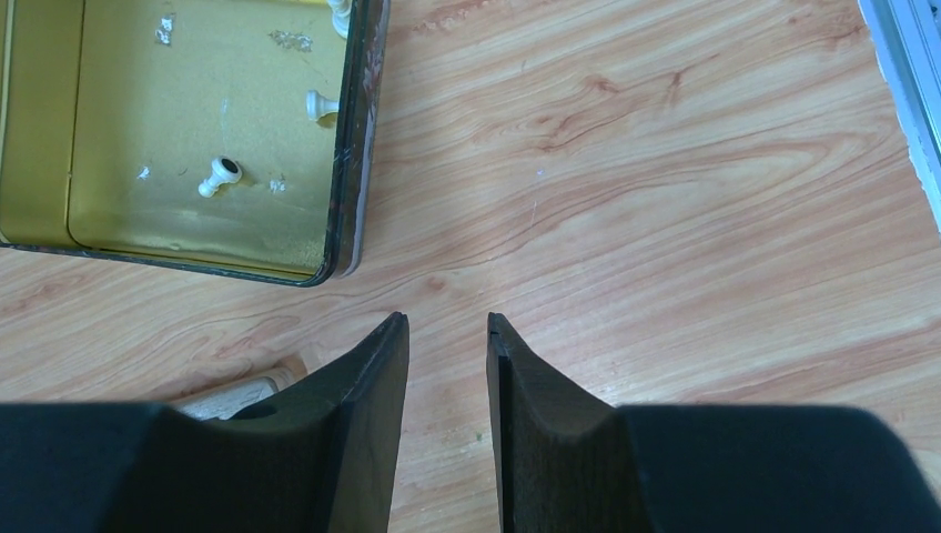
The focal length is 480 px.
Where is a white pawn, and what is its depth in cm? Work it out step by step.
Position in the image: (226, 171)
Endpoints: (199, 185), (236, 164)
Apparent size = sqrt((236 - 199)^2 + (185 - 164)^2) = 43 px
Actual size ≈ 2.3 cm
Distance from the camera = focal length * actual size / apparent size = 480 * 2.3 / 43 = 25.7 cm
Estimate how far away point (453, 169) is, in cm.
26.2
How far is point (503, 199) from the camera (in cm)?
26.1
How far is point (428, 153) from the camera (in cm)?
26.2
